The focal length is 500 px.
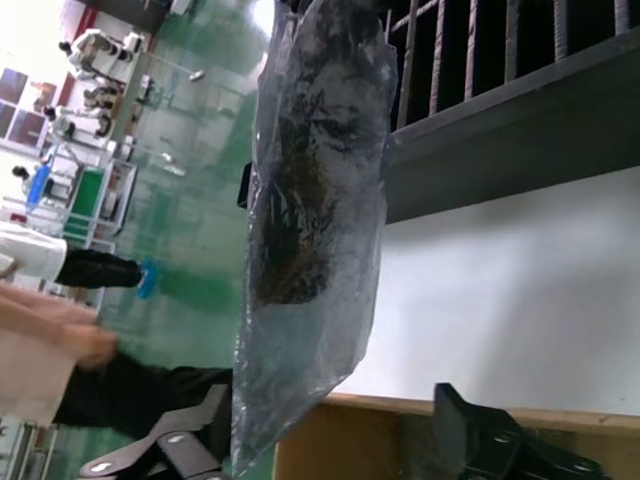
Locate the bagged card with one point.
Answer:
(312, 189)

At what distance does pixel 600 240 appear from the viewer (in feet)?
1.321

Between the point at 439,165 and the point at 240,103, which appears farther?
the point at 240,103

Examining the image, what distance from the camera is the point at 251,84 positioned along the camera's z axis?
11.423 feet

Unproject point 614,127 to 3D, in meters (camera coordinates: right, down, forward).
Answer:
(0.205, -0.079, 0.343)

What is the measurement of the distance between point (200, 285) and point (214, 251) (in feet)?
0.812

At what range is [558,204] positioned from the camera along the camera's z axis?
441 millimetres

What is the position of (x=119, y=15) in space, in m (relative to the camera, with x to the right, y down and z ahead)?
(-2.597, -2.907, 6.227)

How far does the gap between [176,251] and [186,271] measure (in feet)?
1.334

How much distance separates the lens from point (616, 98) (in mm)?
310

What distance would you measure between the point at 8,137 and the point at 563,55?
6779mm

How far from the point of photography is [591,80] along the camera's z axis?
0.295 meters

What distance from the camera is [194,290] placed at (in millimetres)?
3285

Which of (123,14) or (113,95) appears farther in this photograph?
(123,14)

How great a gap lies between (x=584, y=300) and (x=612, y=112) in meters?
0.155

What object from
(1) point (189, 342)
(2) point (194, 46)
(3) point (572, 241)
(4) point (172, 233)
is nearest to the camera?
(3) point (572, 241)

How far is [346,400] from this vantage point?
364 millimetres

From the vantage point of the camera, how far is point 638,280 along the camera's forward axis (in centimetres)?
37.2
